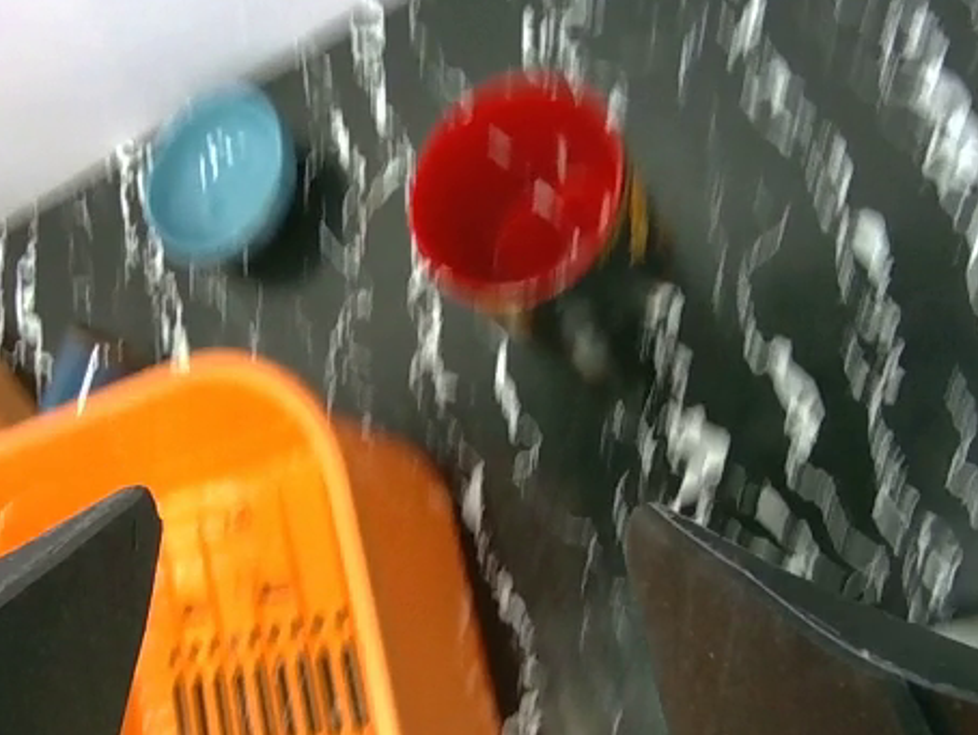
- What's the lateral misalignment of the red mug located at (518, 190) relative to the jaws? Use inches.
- About 2.8 inches to the right, I think.
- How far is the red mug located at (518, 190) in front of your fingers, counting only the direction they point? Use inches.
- 11.7 inches along the approach axis.
